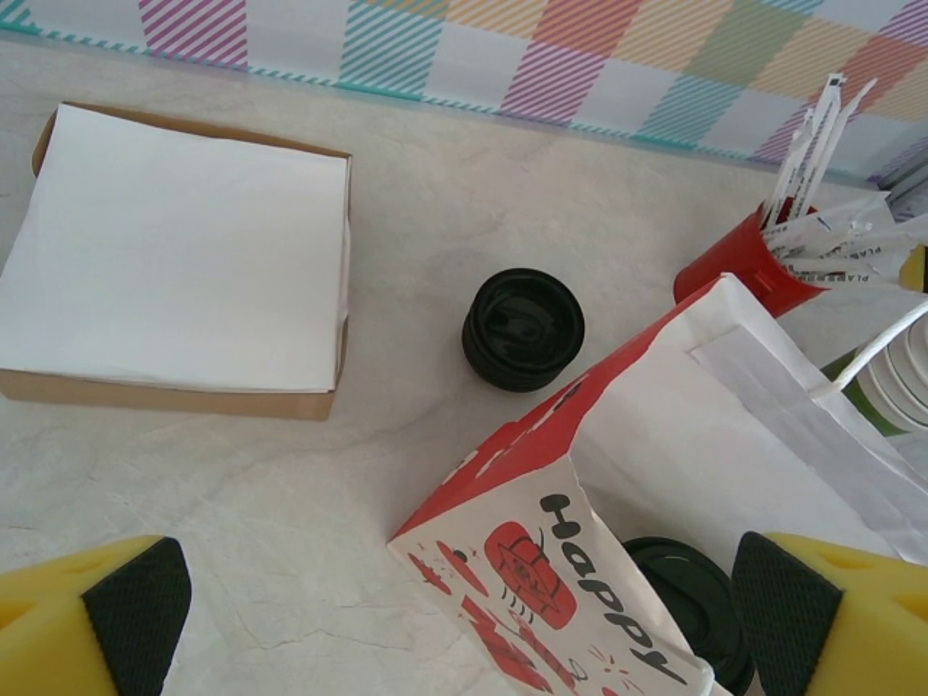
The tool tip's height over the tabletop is 31.7 cm.
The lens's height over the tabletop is 41.2 cm.
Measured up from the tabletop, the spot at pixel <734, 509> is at 15.7 cm.
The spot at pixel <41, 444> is 0.0 cm above the tabletop.
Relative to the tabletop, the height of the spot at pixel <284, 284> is 5.6 cm.
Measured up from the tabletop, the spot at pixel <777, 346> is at 25.6 cm.
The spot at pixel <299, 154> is 5.7 cm above the tabletop.
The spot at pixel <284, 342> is 5.6 cm above the tabletop.
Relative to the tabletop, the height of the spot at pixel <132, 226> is 5.6 cm.
